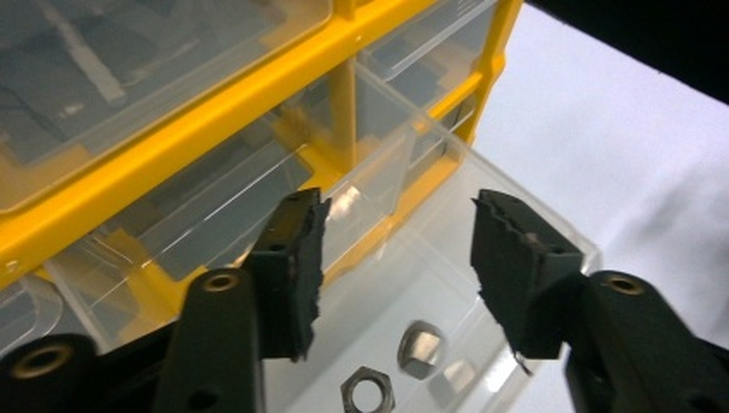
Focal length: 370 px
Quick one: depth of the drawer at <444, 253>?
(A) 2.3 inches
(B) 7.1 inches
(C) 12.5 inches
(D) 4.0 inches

(C)

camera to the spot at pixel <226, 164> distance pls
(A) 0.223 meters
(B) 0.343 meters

(A)

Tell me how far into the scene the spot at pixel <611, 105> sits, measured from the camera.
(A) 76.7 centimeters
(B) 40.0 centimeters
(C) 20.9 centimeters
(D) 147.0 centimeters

(B)

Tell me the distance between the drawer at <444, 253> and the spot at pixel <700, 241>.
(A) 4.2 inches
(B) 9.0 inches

(B)

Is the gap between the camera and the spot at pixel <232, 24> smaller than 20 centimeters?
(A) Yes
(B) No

(A)

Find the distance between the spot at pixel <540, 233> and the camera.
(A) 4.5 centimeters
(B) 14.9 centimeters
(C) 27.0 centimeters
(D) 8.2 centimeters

(D)

